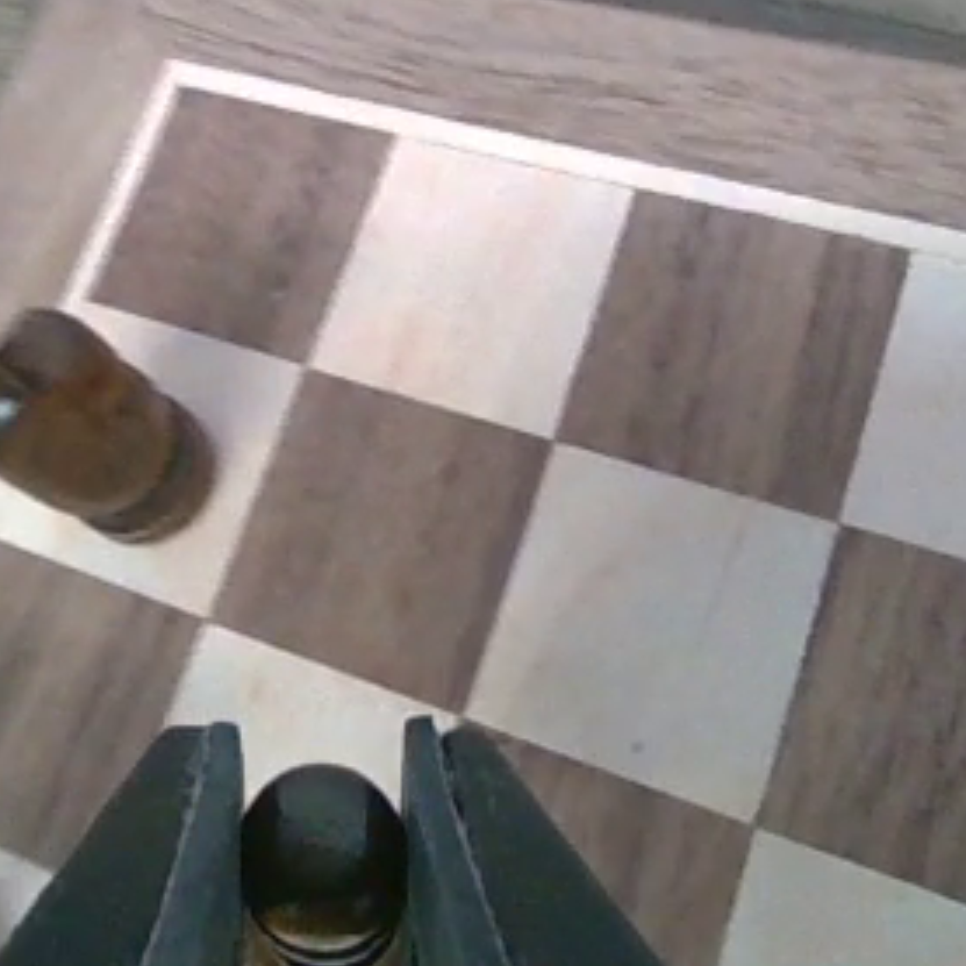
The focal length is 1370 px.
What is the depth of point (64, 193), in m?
0.175
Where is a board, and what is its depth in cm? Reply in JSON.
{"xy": [702, 406], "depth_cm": 14.4}
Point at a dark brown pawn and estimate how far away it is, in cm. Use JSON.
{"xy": [61, 416], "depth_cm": 12.7}
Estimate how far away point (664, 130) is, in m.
0.156
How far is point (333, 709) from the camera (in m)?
0.143
